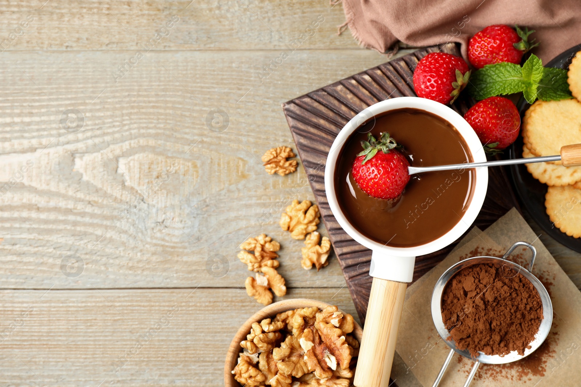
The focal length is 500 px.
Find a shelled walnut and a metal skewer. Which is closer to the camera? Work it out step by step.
Shelled walnut: at (260, 252), depth ≈ 35.2 cm
Metal skewer: at (484, 163), depth ≈ 27.7 cm
Compare the depths: 27.7 < 35.2
Closer to the camera: metal skewer
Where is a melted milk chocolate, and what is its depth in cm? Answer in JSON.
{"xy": [422, 189], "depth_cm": 29.0}
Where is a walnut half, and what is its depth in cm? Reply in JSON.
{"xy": [325, 350], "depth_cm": 31.3}
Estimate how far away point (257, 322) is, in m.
0.32
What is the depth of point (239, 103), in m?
0.36
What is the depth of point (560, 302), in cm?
32.9
